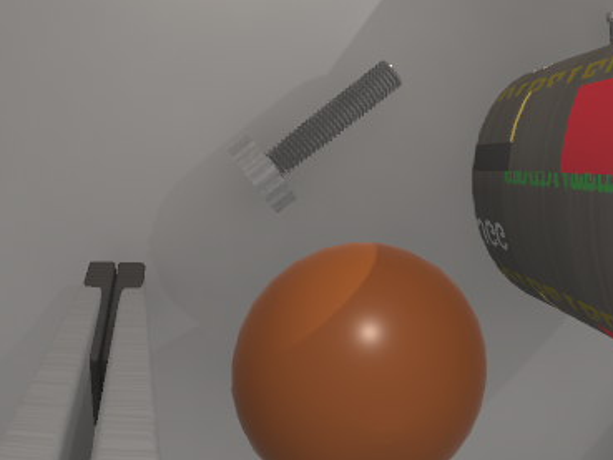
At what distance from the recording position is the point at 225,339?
13.1 centimetres

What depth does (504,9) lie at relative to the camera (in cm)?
12.9

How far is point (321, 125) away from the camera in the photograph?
4.50 inches

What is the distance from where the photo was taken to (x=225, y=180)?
127mm

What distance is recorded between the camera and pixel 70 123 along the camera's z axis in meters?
0.12

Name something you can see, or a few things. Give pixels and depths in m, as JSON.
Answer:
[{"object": "ball", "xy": [359, 372], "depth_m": 0.079}, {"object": "bolt", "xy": [313, 135], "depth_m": 0.115}]

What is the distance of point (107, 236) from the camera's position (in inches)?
4.92

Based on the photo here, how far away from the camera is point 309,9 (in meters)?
0.12
